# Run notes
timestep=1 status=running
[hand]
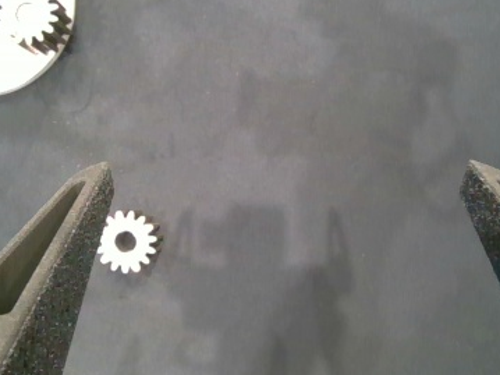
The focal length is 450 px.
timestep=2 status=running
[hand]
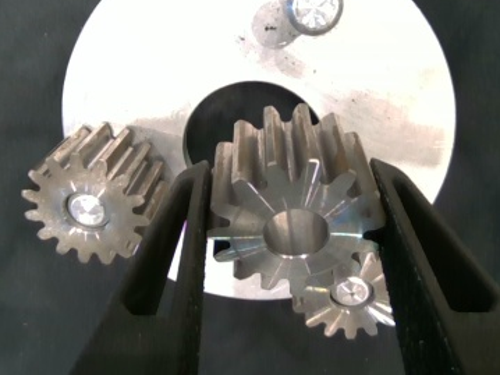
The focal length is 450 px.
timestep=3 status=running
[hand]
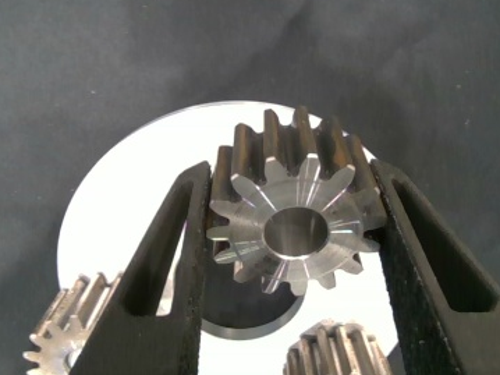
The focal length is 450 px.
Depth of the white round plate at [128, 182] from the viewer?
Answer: roughly 15.8 centimetres
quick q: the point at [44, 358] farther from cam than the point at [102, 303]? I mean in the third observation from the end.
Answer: no
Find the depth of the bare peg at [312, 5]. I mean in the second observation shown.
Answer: roughly 13.4 centimetres
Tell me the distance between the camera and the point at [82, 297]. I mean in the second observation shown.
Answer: roughly 20.8 centimetres
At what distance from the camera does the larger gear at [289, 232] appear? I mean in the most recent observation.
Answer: roughly 10.6 centimetres
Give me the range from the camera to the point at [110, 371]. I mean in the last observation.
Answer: roughly 6.7 centimetres
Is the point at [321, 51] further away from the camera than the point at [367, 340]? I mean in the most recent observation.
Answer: no
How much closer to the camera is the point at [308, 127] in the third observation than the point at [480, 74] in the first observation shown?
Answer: 22.2 centimetres
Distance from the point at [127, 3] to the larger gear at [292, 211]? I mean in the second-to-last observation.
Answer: roughly 8.6 centimetres
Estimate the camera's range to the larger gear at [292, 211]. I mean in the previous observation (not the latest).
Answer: roughly 10.9 centimetres
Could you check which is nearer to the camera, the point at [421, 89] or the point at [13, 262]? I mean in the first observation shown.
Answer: the point at [13, 262]
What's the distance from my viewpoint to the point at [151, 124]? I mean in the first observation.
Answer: roughly 32.5 centimetres
